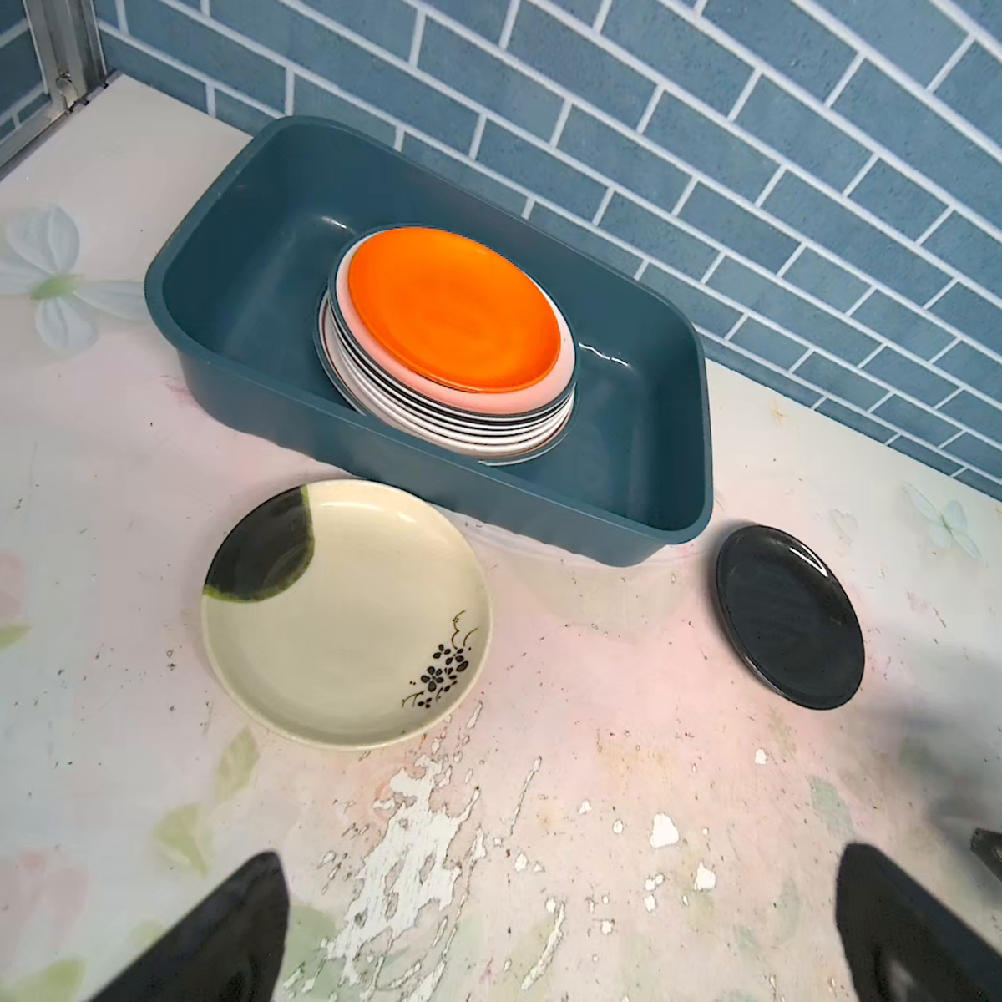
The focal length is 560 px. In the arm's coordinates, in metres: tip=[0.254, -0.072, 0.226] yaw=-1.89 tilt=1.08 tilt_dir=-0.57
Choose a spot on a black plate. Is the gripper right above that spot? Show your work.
Black plate: pixel (790, 620)
Where the gripper would land: (350, 909)
Offset right in the picture ≈ 0.314 m
Offset up in the picture ≈ 0.190 m
Picture right, in the arm's axes = (cos(yaw), sin(yaw)) = (cos(-1.89), sin(-1.89)) = (-0.314, -0.949)
Picture up, in the arm's axes = (-sin(yaw), cos(yaw)) = (0.949, -0.314)
Move = offset right × picture right + offset up × picture up = 0.314 × (-0.314, -0.949) + 0.190 × (0.949, -0.314) = (0.082, -0.358) m
Target = tip + move = (0.254, -0.072) + (0.082, -0.358) = (0.336, -0.430) m
Distance to move = √(0.082² + (-0.358)²) = 0.367 m
Lined up (within 0.02 m)? 0.367 ≥ 0.02, so no
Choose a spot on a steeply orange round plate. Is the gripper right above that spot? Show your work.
Steeply orange round plate: pixel (450, 307)
Where the gripper would land: (350, 909)
Offset right in the picture ≈ -0.003 m
Offset up in the picture ≈ 0.336 m
Picture right, in the arm's axes = (cos(yaw), sin(yaw)) = (cos(-1.89), sin(-1.89)) = (-0.314, -0.949)
Picture up, in the arm's axes = (-sin(yaw), cos(yaw)) = (0.949, -0.314)
Move = offset right × picture right + offset up × picture up = -0.003 × (-0.314, -0.949) + 0.336 × (0.949, -0.314) = (0.320, -0.103) m
Target = tip + move = (0.254, -0.072) + (0.320, -0.103) = (0.574, -0.175) m
Distance to move = √(0.320² + (-0.103)²) = 0.336 m
Lined up (within 0.02 m)? 0.336 ≥ 0.02, so no
